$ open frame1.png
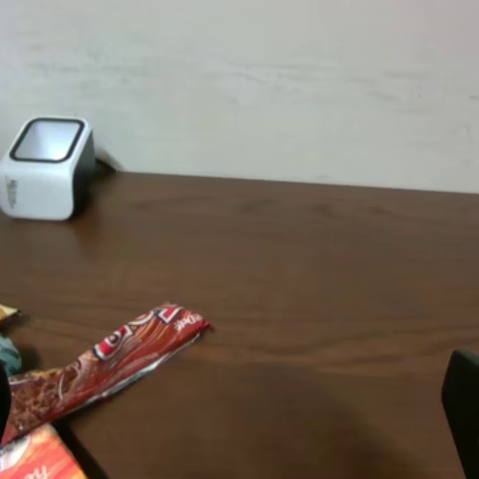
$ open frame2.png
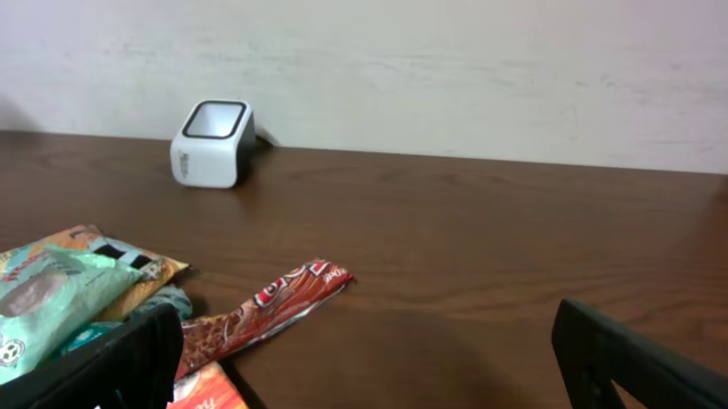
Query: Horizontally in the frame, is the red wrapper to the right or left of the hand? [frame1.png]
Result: left
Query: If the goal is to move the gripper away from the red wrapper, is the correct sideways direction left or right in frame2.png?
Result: right
